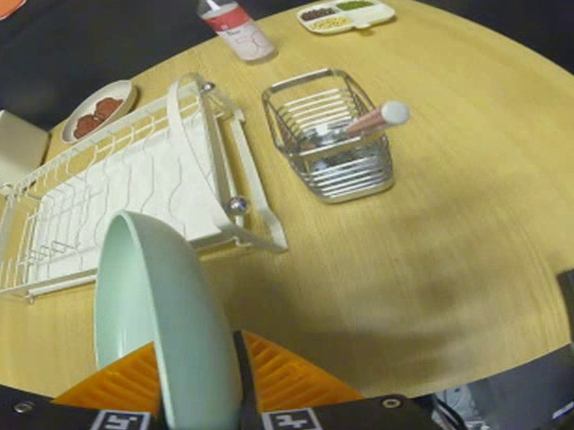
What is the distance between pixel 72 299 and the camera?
395mm

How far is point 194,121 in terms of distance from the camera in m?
0.447

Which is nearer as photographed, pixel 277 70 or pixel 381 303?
pixel 381 303

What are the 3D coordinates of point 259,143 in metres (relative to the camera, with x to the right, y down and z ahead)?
(-0.031, -0.100, 0.408)

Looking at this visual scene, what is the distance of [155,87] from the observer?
55.6 cm

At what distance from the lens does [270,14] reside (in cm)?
61.5

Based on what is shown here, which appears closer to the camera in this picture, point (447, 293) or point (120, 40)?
point (447, 293)

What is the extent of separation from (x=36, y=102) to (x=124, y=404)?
0.900 meters

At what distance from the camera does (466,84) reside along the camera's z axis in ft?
1.111

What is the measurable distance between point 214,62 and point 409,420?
1.954 ft

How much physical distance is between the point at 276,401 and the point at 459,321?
22.8cm

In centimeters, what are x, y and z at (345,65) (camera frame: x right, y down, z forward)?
(9.0, -22.5, 41.9)

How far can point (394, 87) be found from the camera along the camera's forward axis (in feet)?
1.228

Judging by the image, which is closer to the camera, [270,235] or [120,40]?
[270,235]

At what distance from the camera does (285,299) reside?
31.8cm

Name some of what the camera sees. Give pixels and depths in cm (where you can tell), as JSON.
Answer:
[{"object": "white dish rack", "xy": [125, 196], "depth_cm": 43.4}, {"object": "wooden table", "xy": [461, 249], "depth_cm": 28.3}, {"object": "spoon", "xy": [377, 117]}, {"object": "pale green plate", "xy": [162, 322]}]

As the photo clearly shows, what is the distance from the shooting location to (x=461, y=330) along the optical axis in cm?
25.1
